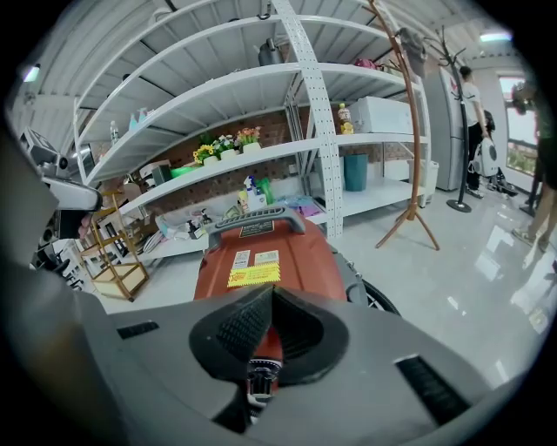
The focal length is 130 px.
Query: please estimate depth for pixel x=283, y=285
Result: 138 mm
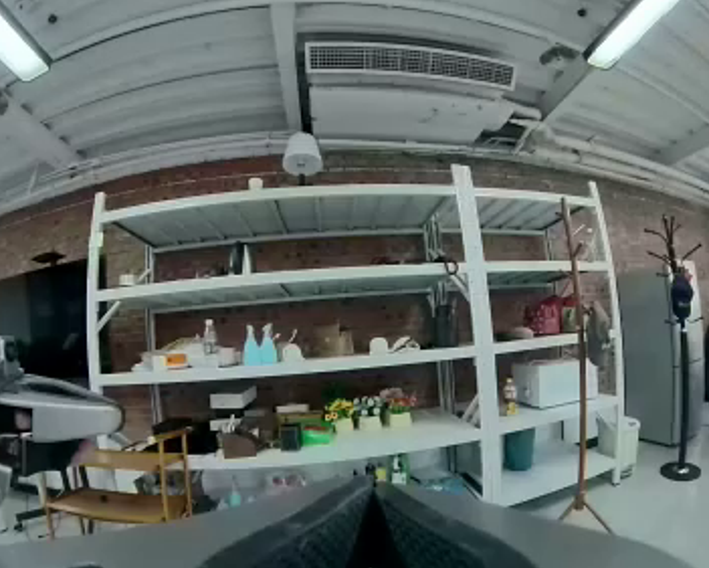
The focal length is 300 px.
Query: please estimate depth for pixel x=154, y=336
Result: 1897 mm
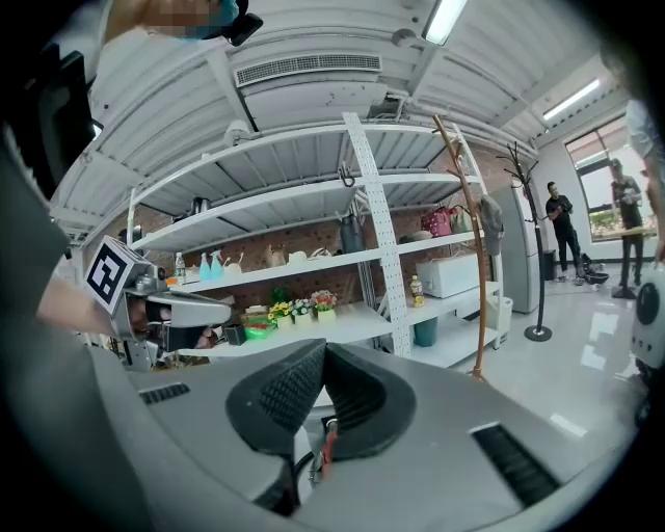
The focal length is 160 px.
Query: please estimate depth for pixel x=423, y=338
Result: 1085 mm
